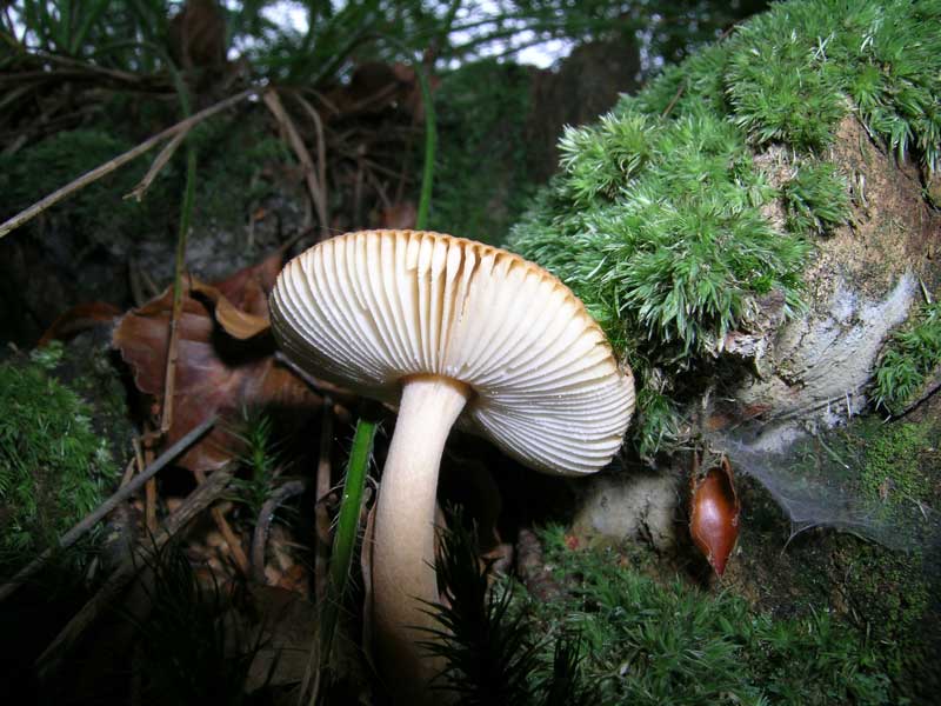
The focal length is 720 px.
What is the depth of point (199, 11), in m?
0.22
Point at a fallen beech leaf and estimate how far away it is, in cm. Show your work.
Position in the image: (211, 363)
Opposite edges: (171, 287), (237, 452)
Apparent size = √((237 − 171)² + (452 − 287)²) = 178 px
True size ≈ 3.9 cm
Depth = focal length × true size / apparent size = 720 × 3.9 / 178 = 15.8 cm
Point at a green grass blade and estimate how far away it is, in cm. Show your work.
Position in the image: (346, 535)
Opposite edges: (320, 667), (367, 420)
Apparent size = √((367 − 320)² + (667 − 420)²) = 251 px
True size ≈ 3.8 cm
Depth = focal length × true size / apparent size = 720 × 3.8 / 251 = 10.9 cm
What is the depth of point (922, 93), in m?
0.12
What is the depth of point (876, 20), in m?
0.12
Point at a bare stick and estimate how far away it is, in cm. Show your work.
Position in the image: (132, 566)
Opposite edges: (38, 672), (228, 467)
Apparent size = √((228 − 38)² + (672 − 467)²) = 280 px
True size ≈ 4.5 cm
Depth = focal length × true size / apparent size = 720 × 4.5 / 280 = 11.6 cm
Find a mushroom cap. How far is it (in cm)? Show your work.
Position in the image: (461, 340)
Opposite edges: (285, 270), (631, 411)
Apparent size = √((631 − 285)² + (411 − 270)²) = 374 px
True size ≈ 5.4 cm
Depth = focal length × true size / apparent size = 720 × 5.4 / 374 = 10.4 cm
